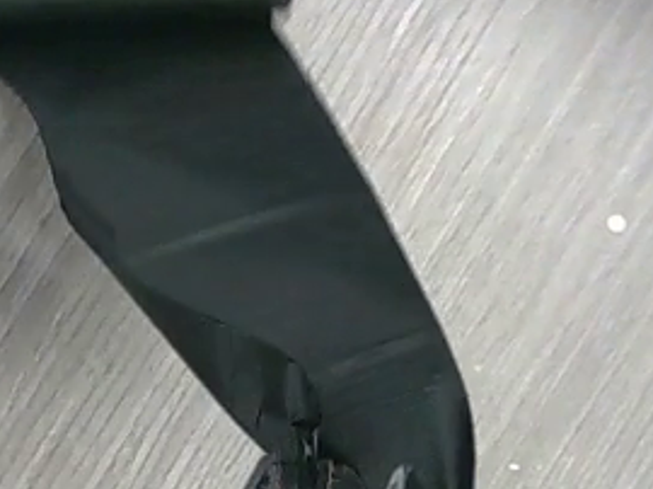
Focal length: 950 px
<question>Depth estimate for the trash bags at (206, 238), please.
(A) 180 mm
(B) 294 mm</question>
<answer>(A)</answer>
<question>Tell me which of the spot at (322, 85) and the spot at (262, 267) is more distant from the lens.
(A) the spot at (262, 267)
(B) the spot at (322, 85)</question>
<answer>(B)</answer>
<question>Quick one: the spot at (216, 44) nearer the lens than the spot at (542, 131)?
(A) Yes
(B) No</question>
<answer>(A)</answer>
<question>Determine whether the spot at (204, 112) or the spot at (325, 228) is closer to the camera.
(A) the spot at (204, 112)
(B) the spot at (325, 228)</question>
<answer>(B)</answer>
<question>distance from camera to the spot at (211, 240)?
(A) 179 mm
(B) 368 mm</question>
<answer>(A)</answer>
